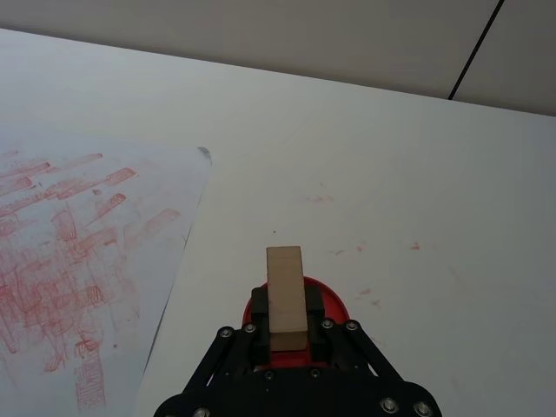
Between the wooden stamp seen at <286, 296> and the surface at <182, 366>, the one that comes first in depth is the wooden stamp seen at <286, 296>.
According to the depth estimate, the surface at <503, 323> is 21.9 centimeters from the camera.
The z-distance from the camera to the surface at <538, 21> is 31.9 centimeters.
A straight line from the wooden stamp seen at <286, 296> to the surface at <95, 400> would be 11.2 centimeters long.
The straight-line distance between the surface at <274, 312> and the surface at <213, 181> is 15.0 centimeters.
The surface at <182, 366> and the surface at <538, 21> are 41.8 centimeters apart.
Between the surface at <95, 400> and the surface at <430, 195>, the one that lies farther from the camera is the surface at <430, 195>.
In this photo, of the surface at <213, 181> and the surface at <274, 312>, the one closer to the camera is the surface at <274, 312>.
